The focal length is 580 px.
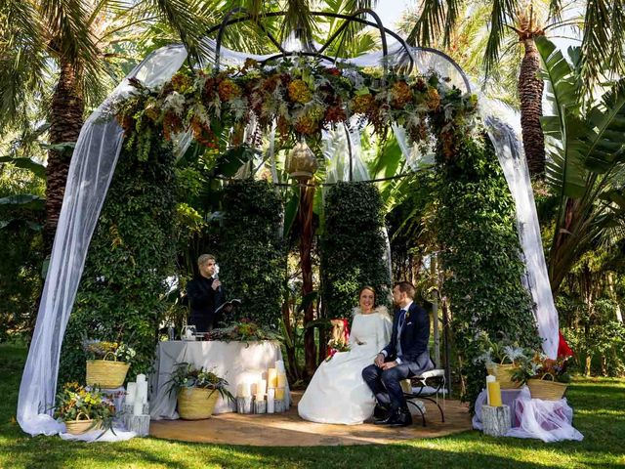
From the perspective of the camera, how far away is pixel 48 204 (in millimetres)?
8039

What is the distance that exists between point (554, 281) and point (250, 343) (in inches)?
179

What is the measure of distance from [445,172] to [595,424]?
323cm

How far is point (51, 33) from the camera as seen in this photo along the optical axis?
8047mm

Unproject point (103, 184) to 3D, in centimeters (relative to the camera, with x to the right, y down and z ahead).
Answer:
(-213, -51, 592)

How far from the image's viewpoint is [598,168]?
792 cm

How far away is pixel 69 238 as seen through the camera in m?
5.73

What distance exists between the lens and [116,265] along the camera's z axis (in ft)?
19.5

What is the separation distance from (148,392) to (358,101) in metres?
4.07

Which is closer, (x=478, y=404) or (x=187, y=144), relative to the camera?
(x=478, y=404)

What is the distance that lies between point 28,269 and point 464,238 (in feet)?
28.8

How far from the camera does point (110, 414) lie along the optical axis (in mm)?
5363

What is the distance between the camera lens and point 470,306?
630 centimetres

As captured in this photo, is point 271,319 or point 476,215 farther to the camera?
point 271,319

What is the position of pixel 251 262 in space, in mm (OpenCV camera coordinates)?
(-980, 447, 9352)

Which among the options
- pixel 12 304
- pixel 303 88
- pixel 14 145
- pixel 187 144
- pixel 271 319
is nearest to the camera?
pixel 303 88

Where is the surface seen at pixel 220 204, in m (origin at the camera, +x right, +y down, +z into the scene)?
(-1.66, -0.54, 10.46)

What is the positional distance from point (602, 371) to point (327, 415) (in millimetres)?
7956

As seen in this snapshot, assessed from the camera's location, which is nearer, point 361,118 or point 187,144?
point 361,118

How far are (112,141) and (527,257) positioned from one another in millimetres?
4572

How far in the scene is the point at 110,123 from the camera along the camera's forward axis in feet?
19.7

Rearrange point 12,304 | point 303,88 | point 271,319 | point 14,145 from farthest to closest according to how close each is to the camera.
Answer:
point 14,145 > point 12,304 > point 271,319 > point 303,88

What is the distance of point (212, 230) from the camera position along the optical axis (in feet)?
33.6
